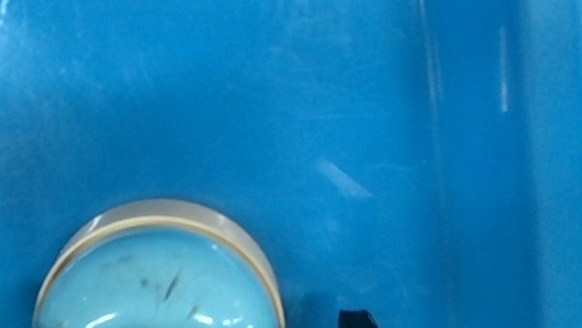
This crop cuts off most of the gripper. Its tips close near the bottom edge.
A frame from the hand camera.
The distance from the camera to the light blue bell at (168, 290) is 13 centimeters.
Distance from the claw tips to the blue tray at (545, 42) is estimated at 12 centimeters.
